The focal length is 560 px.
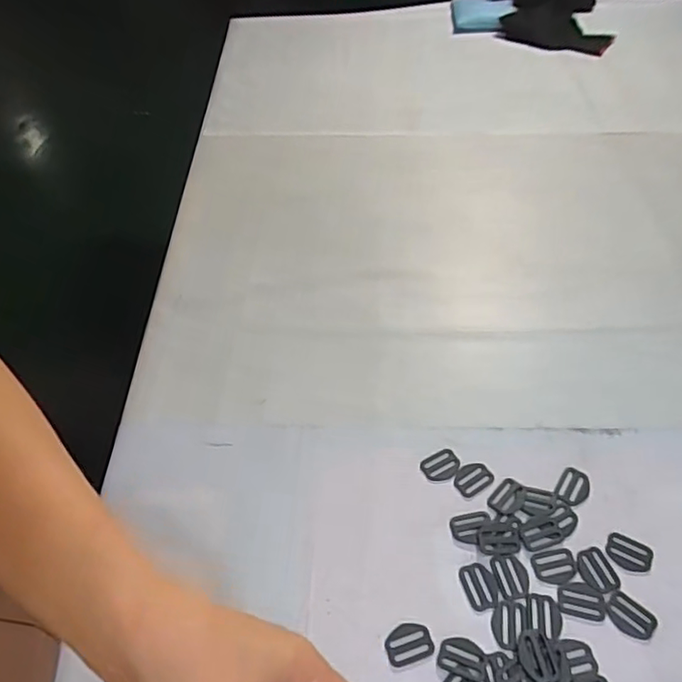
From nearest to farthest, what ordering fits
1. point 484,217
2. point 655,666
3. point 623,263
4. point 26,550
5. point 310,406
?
point 26,550 < point 655,666 < point 310,406 < point 623,263 < point 484,217

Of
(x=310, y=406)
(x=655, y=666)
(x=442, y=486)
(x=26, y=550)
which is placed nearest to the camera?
(x=26, y=550)

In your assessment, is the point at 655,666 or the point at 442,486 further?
the point at 442,486

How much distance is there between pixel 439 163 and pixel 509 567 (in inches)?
21.06

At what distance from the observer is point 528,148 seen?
769 mm

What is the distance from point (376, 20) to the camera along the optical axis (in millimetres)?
976

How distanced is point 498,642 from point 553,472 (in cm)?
14.3

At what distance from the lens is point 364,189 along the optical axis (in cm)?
72.2

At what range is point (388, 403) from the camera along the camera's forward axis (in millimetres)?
521

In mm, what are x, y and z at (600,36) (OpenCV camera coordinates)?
(403, -473, 864)

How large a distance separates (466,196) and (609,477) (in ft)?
1.370

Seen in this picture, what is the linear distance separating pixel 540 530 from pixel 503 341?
19.4cm

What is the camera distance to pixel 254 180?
2.544 ft

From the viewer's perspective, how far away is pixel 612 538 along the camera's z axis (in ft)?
1.402

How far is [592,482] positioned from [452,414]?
0.126 metres

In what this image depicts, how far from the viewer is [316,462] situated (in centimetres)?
47.1

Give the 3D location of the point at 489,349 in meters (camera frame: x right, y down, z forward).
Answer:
(0.148, 0.008, 0.553)

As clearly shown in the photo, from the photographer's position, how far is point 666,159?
0.695 metres

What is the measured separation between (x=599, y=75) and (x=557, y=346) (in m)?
0.468

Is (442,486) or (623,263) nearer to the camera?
(442,486)

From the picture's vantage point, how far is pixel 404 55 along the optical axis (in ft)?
2.804

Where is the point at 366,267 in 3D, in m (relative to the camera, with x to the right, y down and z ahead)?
(0.029, -0.083, 0.631)

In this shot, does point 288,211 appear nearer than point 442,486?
No
